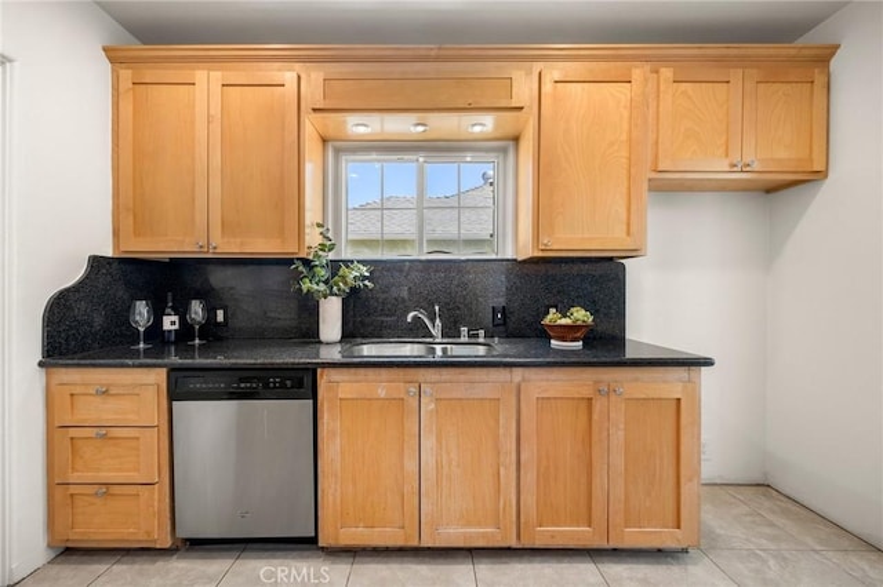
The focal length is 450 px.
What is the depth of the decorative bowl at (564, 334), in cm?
221.5
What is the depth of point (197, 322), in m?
2.402
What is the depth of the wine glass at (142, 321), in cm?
222.5
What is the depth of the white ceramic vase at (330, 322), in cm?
248.8
